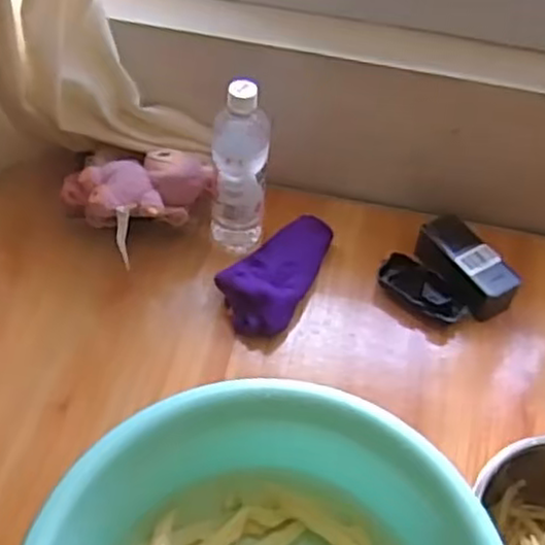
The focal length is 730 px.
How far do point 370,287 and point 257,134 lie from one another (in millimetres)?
238

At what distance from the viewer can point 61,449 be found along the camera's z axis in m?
0.750

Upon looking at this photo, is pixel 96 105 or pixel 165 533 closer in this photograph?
pixel 165 533

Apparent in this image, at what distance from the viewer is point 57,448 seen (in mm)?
750

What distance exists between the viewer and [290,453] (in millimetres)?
694

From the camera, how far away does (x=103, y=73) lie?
32.93 inches

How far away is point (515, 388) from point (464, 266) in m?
0.153

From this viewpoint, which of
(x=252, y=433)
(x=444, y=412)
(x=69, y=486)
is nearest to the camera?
(x=69, y=486)

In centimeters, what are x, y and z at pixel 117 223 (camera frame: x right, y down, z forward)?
(-17.6, -5.6, 83.4)

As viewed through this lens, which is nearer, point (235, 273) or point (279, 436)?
point (279, 436)

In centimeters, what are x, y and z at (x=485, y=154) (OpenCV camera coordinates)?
(25.0, -13.9, 85.9)

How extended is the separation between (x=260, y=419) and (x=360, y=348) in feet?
0.714

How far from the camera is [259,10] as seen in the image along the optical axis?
855mm

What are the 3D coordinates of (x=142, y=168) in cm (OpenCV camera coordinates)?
(-14.9, -12.0, 84.5)

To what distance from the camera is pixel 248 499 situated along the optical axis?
70.2cm

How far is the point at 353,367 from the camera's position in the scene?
2.721 ft

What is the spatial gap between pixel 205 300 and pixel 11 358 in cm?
22.5

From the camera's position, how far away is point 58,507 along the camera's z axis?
0.578 meters

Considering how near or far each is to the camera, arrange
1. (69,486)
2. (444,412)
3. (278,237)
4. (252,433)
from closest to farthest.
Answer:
1. (69,486)
2. (252,433)
3. (444,412)
4. (278,237)

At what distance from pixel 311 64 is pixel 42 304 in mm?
426

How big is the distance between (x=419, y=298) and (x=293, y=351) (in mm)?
167

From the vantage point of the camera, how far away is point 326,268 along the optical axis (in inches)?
36.17

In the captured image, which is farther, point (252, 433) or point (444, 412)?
point (444, 412)
